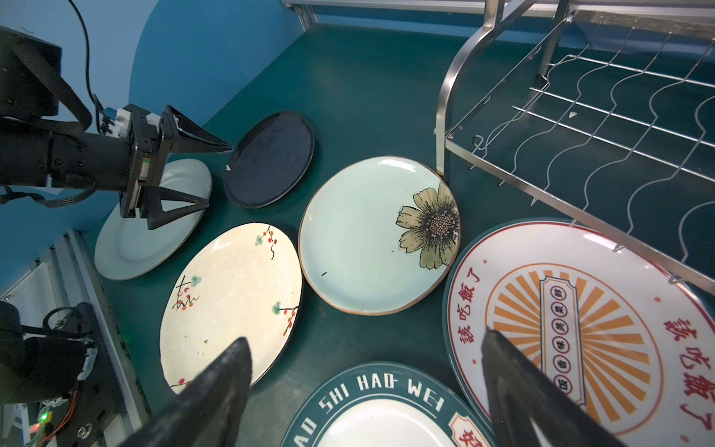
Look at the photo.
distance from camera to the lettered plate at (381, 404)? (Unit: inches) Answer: Roughly 9.0 inches from the viewpoint.
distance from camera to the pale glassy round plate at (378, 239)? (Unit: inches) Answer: Roughly 12.4 inches from the viewpoint.
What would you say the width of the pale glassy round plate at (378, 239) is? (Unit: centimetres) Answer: That'd be about 19.6 centimetres.
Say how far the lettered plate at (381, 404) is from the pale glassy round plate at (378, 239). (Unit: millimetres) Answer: That's roughly 155 millimetres.
